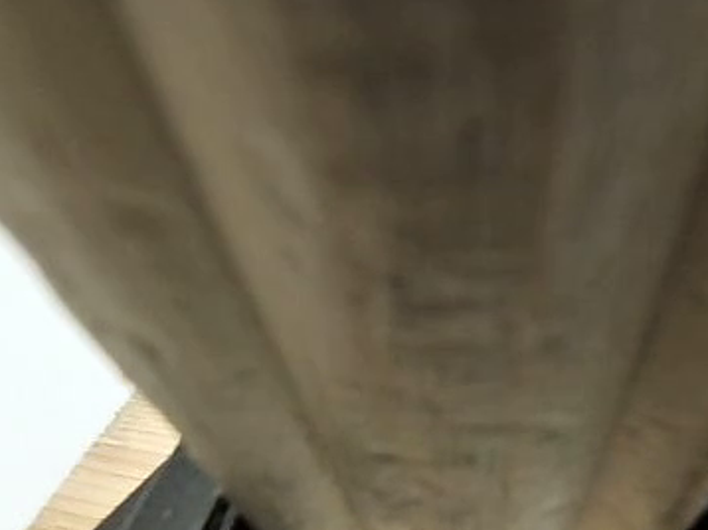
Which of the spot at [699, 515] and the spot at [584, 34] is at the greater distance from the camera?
the spot at [699, 515]
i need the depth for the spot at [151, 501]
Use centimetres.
6 cm
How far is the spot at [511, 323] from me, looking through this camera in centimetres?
4 cm
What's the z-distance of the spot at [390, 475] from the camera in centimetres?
5 cm
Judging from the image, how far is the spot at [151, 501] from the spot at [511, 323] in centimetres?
5 cm
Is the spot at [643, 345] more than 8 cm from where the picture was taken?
no
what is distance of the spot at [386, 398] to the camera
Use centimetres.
4 cm
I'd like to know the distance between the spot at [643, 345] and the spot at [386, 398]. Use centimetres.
2 cm
